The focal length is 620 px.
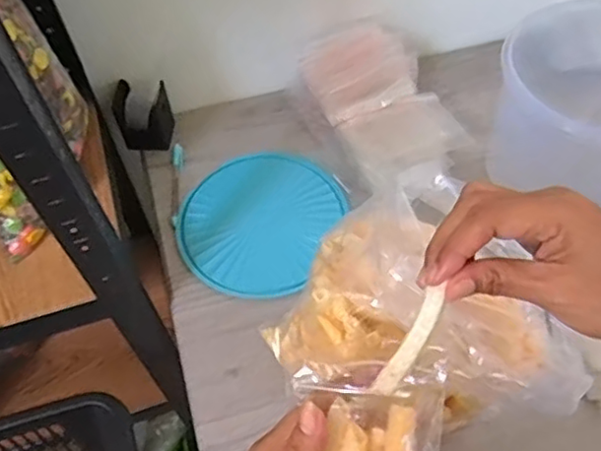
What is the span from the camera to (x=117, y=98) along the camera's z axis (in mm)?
804

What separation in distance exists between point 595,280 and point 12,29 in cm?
49.7

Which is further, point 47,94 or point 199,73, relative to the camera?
point 199,73

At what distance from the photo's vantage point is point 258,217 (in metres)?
0.785

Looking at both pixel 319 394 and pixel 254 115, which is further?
pixel 254 115

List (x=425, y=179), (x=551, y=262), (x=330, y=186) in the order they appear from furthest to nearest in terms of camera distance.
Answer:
(x=330, y=186), (x=425, y=179), (x=551, y=262)

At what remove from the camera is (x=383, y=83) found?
817 mm

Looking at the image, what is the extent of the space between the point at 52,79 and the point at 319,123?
13.68 inches

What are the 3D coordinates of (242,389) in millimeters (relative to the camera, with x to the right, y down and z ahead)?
(-63, 178, 675)

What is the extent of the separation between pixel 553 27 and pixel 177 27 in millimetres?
524

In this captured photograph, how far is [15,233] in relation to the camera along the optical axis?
64.4 cm

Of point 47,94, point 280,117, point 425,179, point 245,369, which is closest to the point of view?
point 425,179

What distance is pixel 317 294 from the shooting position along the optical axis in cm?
50.5

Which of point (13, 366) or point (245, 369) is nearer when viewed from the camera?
point (245, 369)

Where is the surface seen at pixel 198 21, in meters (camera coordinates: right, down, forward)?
(-0.135, -0.271, 0.822)

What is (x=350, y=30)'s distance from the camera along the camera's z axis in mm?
805

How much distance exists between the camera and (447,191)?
0.486m

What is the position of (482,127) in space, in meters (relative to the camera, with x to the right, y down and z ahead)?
(0.259, -0.140, 0.886)

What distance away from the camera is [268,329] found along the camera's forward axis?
69.3cm

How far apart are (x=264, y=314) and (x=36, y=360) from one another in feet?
1.438

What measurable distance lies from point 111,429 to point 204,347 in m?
0.129

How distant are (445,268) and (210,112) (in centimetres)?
64.5

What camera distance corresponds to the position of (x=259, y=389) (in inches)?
26.55
